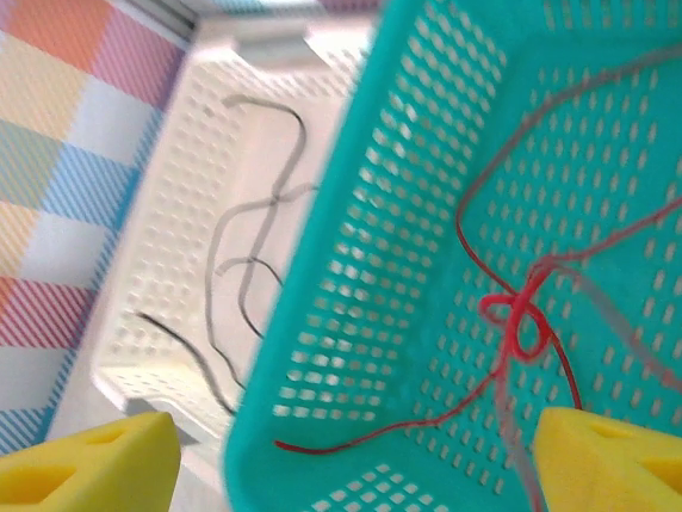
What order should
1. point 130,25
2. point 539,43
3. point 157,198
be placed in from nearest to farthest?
point 539,43 → point 157,198 → point 130,25

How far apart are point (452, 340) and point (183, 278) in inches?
10.35

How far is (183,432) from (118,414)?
23.2 cm

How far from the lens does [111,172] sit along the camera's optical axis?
613mm

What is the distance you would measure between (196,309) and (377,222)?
252 mm

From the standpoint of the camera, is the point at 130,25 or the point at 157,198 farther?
the point at 130,25

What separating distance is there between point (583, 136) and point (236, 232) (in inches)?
11.66

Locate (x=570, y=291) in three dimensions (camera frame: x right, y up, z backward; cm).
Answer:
(12.7, -2.0, -25.6)

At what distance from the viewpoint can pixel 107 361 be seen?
15.58 inches

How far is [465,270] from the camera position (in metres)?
0.295

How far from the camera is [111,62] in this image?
57.7 cm

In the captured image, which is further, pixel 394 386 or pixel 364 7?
pixel 364 7

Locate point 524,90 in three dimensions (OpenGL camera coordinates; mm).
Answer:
(116, 105, -295)

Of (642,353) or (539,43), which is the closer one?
(642,353)

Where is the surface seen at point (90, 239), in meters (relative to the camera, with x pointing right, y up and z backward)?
(-0.330, 0.022, -0.618)

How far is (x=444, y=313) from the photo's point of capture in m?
0.297

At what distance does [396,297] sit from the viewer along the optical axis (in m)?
0.288

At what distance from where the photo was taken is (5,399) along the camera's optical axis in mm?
597

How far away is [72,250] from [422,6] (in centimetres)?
54.4

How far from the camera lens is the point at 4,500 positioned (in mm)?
69

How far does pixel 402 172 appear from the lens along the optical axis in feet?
0.883

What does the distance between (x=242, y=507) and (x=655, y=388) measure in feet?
0.696

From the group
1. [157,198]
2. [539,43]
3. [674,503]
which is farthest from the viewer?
[157,198]
